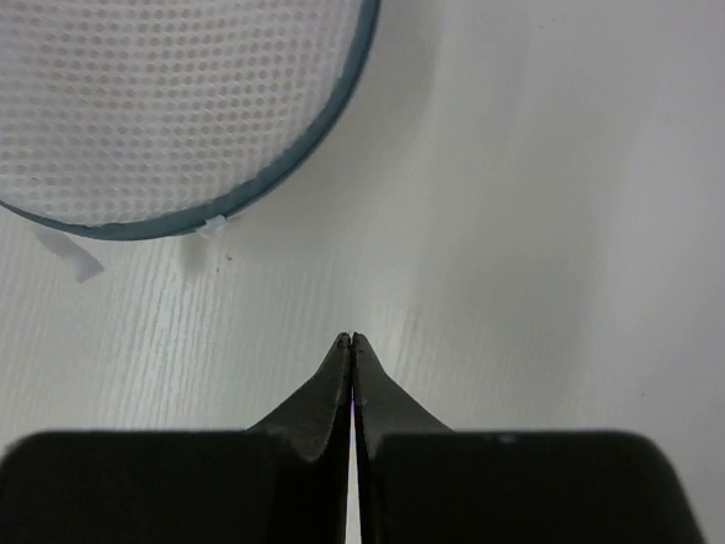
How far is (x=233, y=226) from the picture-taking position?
24.2 cm

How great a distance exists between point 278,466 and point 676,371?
11.17 inches

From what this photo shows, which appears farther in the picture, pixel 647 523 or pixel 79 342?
pixel 79 342

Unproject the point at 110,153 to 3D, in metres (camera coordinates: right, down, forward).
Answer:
(-0.087, -0.041, 0.165)

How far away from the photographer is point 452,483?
3.2 centimetres

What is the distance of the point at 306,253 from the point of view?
0.244 m

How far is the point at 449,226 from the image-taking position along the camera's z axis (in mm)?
248

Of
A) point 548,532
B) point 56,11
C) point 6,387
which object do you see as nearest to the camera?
point 548,532

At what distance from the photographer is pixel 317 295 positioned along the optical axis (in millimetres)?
245

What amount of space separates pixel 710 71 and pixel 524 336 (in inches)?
6.76

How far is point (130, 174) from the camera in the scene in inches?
6.49

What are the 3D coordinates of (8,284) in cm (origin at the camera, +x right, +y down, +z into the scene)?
(-17.6, 0.6, 23.5)

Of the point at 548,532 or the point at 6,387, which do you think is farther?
the point at 6,387

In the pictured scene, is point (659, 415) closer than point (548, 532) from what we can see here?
No

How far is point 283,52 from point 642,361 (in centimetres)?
23.2

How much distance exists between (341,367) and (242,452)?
3.16 inches

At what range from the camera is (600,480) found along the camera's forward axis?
32mm

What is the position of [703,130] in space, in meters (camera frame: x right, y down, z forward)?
(0.180, -0.075, 0.257)

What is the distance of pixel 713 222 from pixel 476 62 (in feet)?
0.497

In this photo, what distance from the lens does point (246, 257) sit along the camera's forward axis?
0.795ft

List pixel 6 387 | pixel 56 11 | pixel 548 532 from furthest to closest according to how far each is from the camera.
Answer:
pixel 6 387 → pixel 56 11 → pixel 548 532

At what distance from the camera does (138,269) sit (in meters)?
0.239

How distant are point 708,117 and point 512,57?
110 mm
